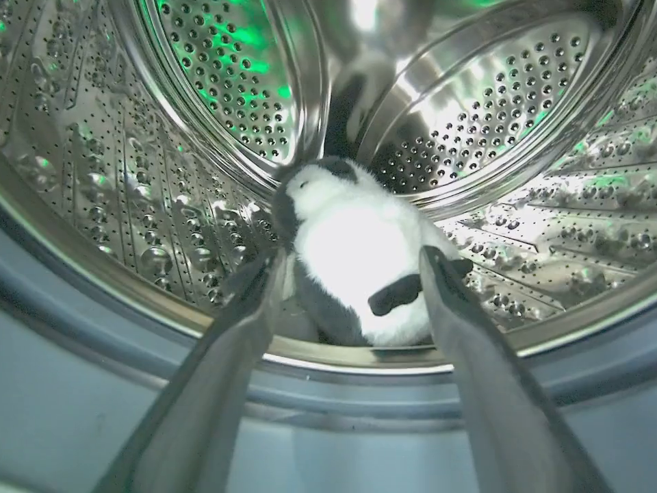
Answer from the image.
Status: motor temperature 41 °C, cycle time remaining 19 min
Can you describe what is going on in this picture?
A gripper with two dark fingers is reaching toward a shiny, perforated metal drum, like the inside of a washing machine. A fluffy black and white stuffed toy lies inside, and greenish reflections show on the metal.

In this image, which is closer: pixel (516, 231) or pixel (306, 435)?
pixel (306, 435)

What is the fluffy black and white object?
It is a plush stuffed animal.

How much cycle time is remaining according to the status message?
19 min

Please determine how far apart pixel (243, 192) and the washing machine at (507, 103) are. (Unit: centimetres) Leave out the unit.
34

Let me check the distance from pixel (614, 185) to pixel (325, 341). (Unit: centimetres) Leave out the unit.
30

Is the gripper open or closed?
The gripper is open, with its two fingers spread apart.

